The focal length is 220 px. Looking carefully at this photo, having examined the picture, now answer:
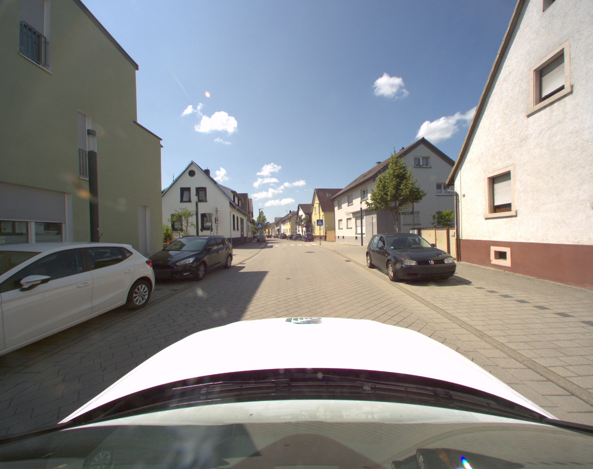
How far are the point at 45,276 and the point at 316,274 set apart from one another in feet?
21.2

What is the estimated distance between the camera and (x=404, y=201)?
14739 mm

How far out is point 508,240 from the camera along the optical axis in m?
7.16

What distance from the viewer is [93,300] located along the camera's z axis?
12.0 ft

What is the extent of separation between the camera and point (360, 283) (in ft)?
21.5

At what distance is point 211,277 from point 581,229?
10.4 metres

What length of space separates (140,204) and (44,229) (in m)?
3.83

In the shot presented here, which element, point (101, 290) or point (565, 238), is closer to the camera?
point (101, 290)

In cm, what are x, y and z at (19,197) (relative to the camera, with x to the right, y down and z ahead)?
(-783, -99, 618)

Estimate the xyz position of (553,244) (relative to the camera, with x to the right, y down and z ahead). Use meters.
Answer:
(6.61, 0.29, 5.80)

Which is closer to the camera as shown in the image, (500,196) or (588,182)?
(588,182)

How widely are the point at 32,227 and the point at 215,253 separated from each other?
510cm

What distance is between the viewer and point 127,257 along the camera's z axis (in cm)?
448

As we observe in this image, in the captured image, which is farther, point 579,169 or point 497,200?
point 497,200

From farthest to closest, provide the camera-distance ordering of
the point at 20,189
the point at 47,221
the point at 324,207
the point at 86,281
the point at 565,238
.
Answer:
1. the point at 324,207
2. the point at 47,221
3. the point at 20,189
4. the point at 565,238
5. the point at 86,281

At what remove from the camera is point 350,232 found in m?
28.5

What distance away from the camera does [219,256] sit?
899cm

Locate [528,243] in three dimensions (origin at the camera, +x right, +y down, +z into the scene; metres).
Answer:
(6.67, 0.30, 6.49)

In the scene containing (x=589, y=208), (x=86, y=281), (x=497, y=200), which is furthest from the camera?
(x=497, y=200)

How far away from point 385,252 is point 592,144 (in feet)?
16.7

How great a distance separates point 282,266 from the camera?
10.2 metres

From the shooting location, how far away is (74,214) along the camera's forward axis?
295 inches

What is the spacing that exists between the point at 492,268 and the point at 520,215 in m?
1.99
